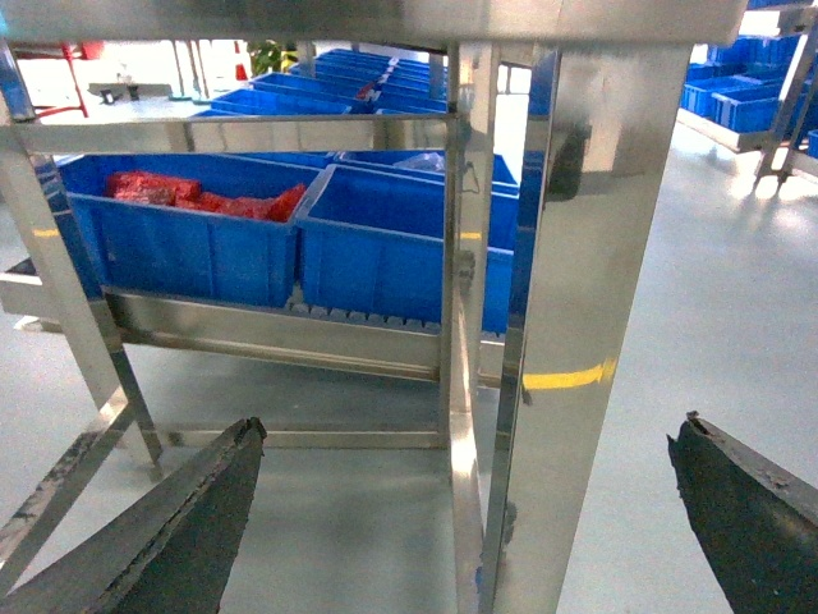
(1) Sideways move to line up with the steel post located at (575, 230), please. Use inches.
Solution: Right 1.6in
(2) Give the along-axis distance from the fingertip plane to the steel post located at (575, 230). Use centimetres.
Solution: 8.2cm
